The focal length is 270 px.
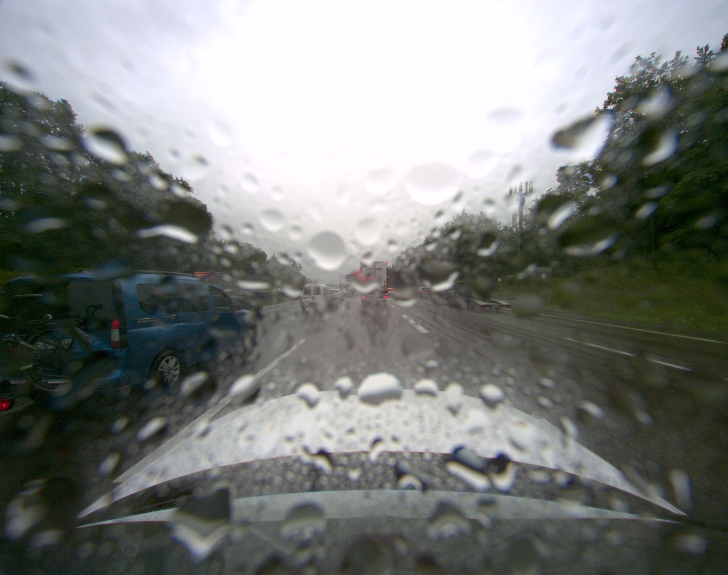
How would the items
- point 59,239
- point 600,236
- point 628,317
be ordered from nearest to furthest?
point 628,317, point 600,236, point 59,239

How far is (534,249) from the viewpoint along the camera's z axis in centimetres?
5272

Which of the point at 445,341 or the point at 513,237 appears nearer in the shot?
the point at 445,341

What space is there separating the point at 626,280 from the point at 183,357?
2199 centimetres

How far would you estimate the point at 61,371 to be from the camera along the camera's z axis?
2612 mm

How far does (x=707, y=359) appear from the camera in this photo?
5459 mm

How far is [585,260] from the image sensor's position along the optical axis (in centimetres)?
4761

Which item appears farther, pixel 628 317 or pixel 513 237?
pixel 513 237

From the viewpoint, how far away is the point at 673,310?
11885mm

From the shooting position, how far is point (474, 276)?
4819 cm

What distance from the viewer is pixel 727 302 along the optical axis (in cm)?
1098

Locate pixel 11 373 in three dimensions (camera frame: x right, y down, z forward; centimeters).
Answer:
(-353, 85, 269)

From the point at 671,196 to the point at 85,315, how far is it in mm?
22756

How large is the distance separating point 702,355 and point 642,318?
25.3ft

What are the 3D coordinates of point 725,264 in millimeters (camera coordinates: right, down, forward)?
(18469, -1121, 14111)

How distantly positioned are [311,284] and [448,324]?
10.9 m

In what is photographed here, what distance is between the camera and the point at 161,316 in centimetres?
397

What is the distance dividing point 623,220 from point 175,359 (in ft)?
113

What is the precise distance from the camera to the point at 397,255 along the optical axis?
82.6ft

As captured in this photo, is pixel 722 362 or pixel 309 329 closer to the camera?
pixel 722 362

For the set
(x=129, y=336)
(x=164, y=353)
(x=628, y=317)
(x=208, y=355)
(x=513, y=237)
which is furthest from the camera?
(x=513, y=237)

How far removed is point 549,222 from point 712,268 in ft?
200

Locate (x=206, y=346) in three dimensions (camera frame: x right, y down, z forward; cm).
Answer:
(-297, 109, 496)
